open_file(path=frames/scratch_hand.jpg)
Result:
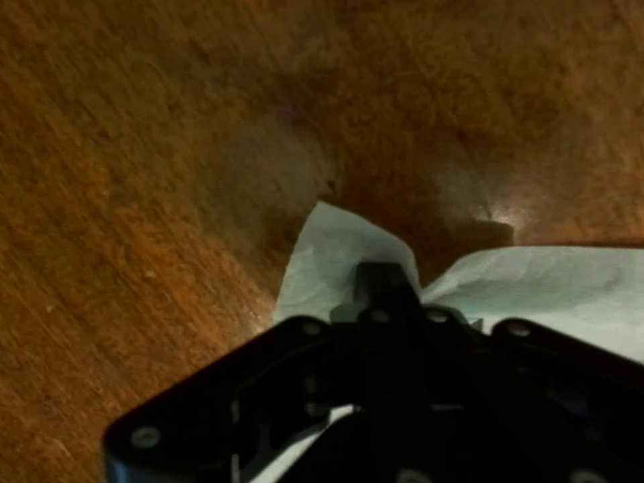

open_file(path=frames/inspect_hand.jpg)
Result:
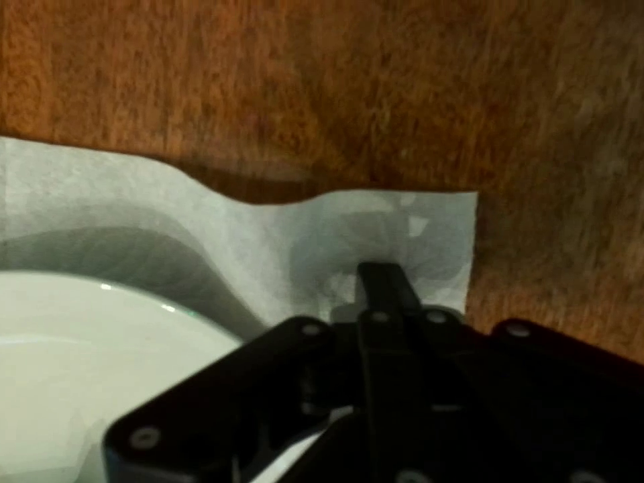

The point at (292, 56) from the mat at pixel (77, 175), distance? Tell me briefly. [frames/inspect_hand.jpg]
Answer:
Best guess: 8.2 cm.
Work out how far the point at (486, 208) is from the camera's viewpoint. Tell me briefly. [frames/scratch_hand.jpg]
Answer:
Around 16.8 cm.
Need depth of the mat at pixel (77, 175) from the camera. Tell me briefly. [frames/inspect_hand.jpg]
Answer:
Roughly 16.2 cm.
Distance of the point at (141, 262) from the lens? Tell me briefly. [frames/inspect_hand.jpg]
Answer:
Roughly 17.0 cm from the viewpoint.
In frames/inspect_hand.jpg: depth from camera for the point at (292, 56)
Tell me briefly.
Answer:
15.6 cm, roughly.
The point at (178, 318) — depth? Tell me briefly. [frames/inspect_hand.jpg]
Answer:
15.5 cm or so.
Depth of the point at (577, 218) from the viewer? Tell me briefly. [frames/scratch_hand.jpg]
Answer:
The point at (577, 218) sits about 16.8 cm away.
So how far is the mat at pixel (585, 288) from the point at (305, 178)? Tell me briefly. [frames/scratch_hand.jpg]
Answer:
Somewhere around 10.1 cm.
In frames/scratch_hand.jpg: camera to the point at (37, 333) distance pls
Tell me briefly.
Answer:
Looks like 18.5 cm.
